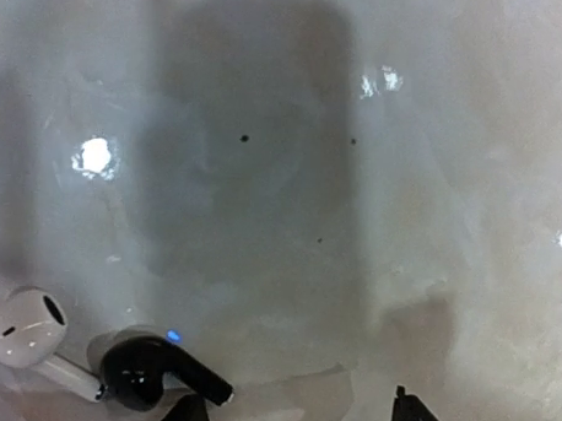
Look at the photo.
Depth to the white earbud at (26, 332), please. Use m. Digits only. 0.081
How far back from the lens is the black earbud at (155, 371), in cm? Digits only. 8.8
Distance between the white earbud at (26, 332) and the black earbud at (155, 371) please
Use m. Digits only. 0.032
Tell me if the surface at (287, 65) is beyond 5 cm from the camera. yes
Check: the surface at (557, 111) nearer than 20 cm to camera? yes
